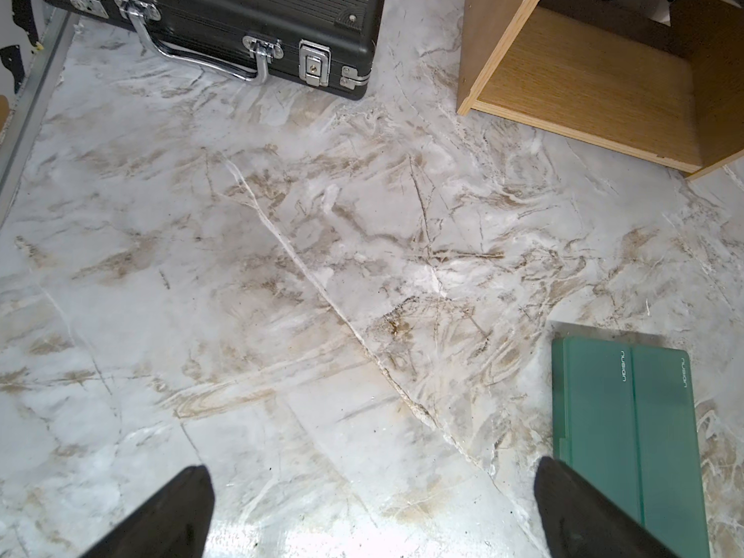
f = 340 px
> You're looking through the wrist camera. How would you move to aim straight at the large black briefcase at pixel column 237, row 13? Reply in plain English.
About 11.0 cm left and 15.1 cm up.
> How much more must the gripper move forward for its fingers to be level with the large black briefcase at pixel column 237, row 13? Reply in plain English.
27.5 cm more.
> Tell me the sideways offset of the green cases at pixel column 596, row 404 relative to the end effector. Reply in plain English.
20.2 cm right, approximately.
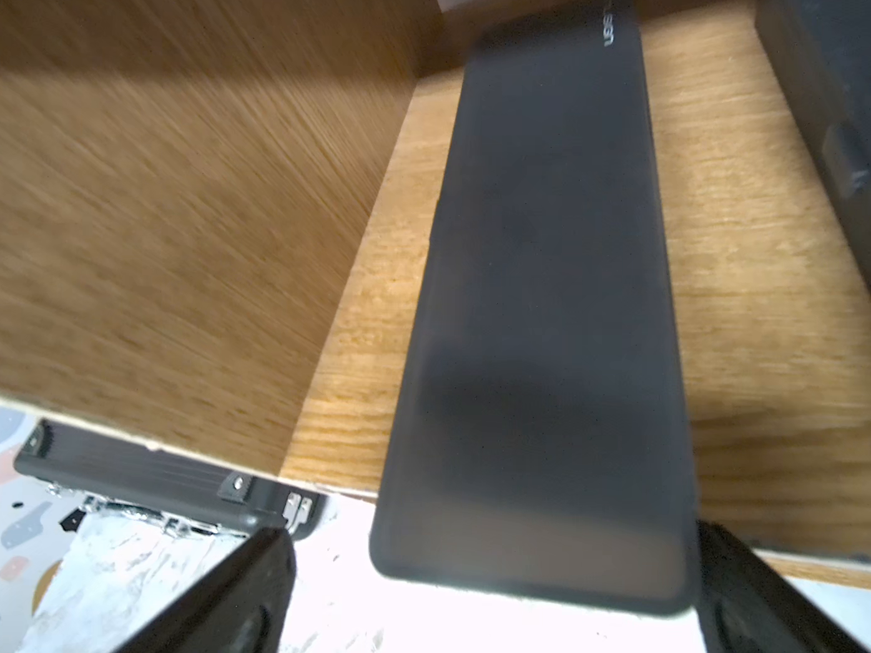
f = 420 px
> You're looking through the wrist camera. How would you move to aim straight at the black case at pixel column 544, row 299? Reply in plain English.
About 1.3 cm right and 3.7 cm up.
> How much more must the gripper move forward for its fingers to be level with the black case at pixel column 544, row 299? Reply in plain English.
4.5 cm more.
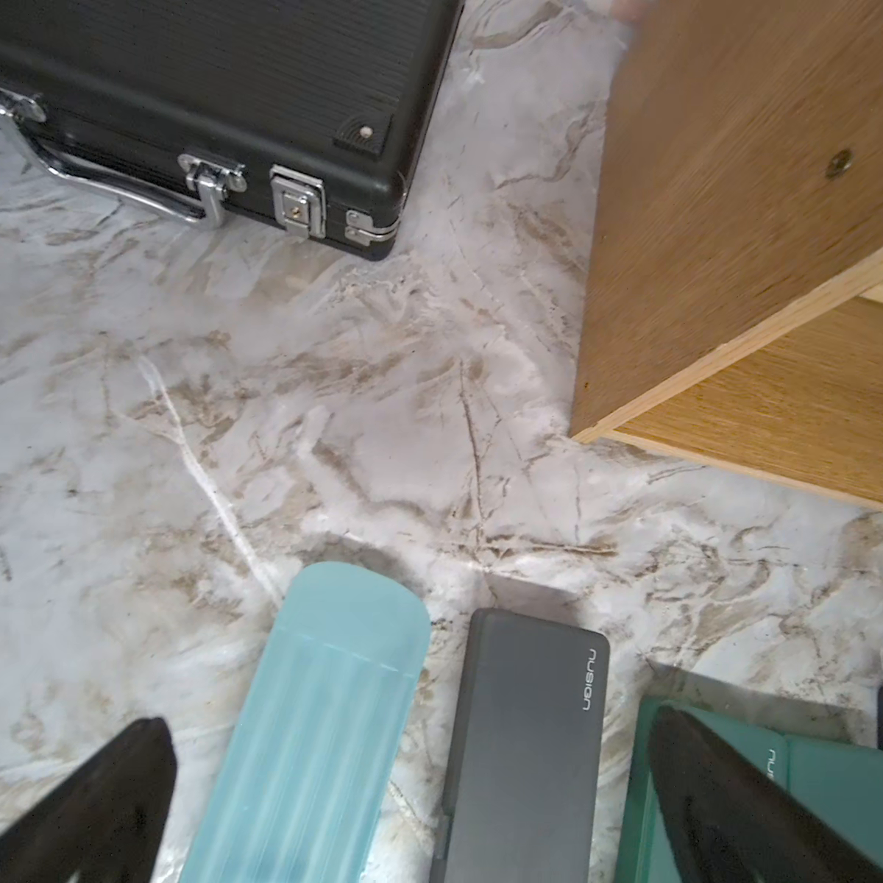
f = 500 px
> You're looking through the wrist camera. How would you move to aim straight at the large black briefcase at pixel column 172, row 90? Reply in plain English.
About 11.3 cm left and 12.7 cm up.
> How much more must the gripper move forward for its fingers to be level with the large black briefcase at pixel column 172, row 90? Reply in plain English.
22.0 cm more.
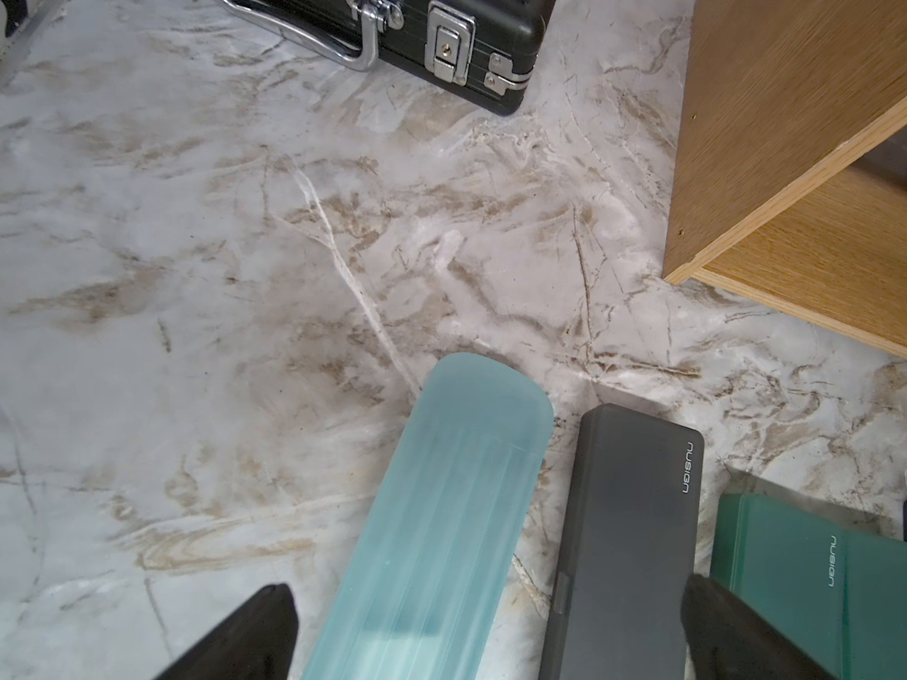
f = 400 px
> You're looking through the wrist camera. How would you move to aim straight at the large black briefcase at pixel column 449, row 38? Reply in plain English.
About 2.3 cm left and 14.4 cm up.
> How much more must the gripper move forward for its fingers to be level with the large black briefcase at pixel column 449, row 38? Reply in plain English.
22.7 cm more.
